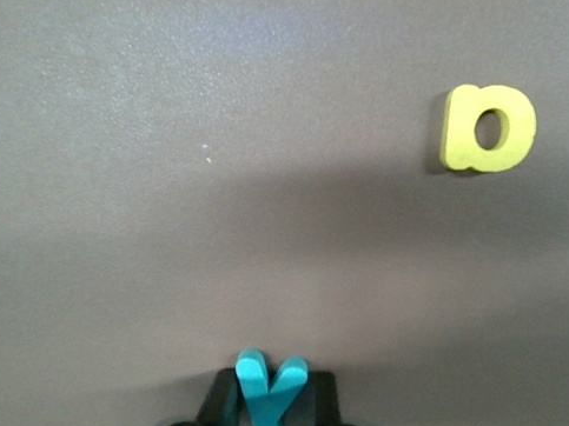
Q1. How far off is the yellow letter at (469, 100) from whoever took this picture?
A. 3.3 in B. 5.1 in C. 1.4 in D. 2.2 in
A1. B

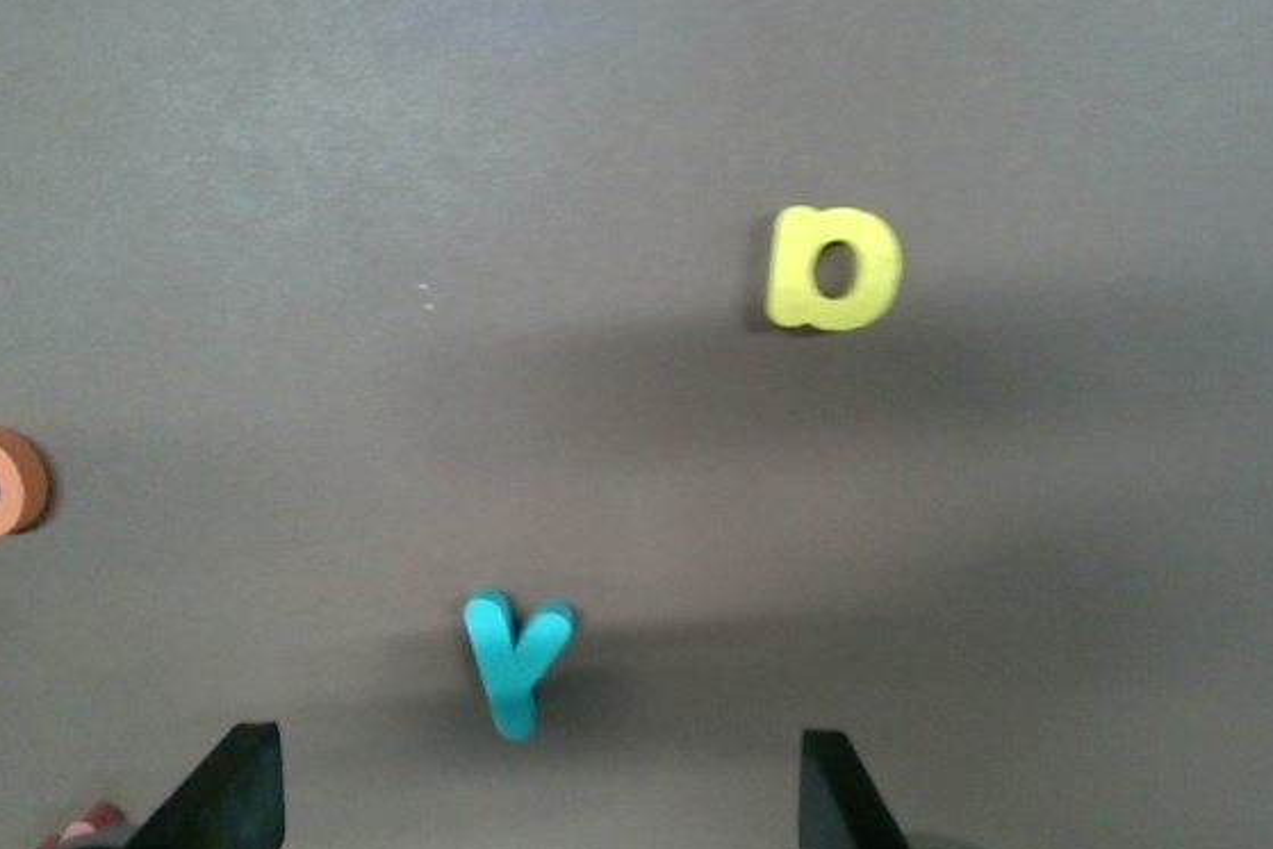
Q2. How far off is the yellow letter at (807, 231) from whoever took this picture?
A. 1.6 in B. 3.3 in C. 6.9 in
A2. C

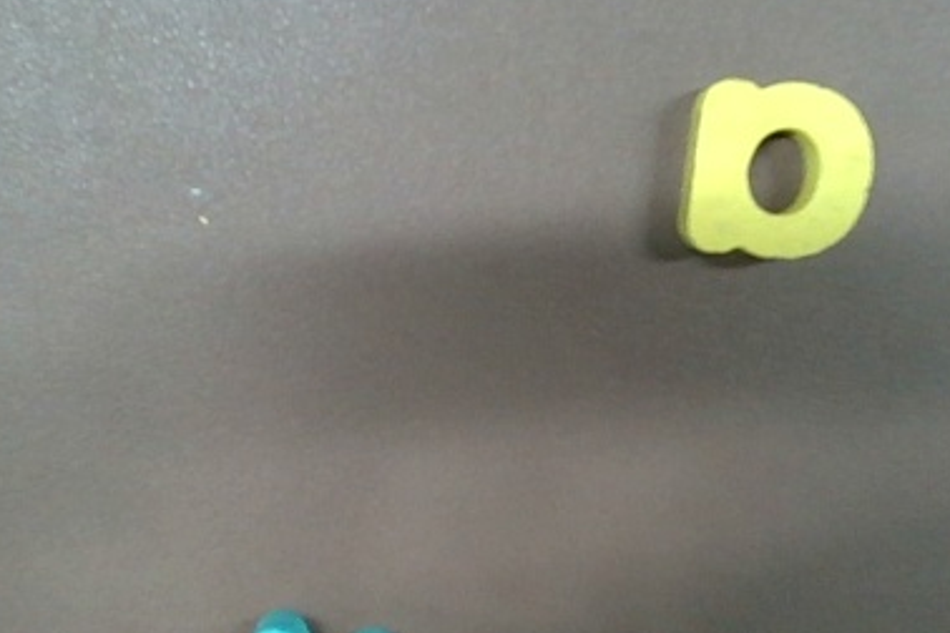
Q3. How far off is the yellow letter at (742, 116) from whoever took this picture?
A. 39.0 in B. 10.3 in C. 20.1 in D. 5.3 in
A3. D

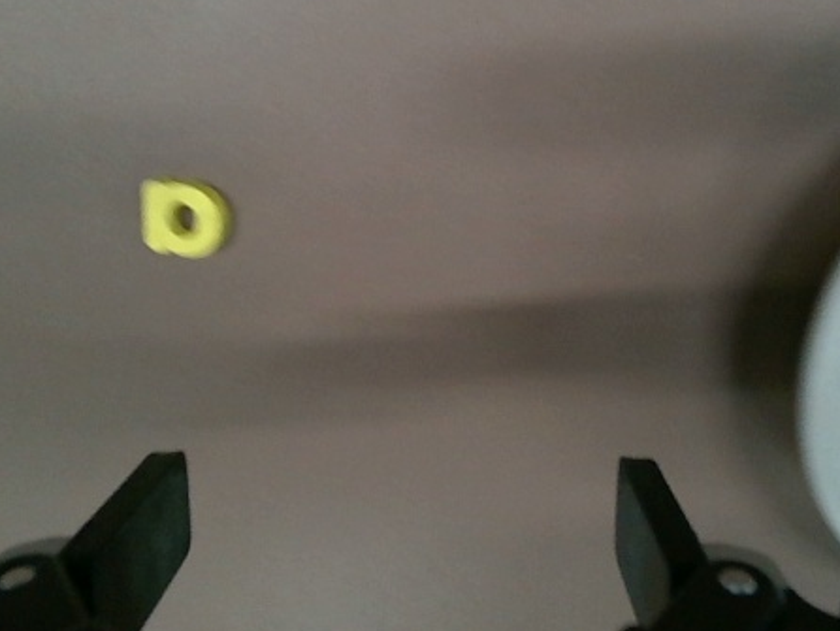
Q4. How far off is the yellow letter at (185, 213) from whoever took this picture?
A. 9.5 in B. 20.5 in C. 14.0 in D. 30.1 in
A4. A

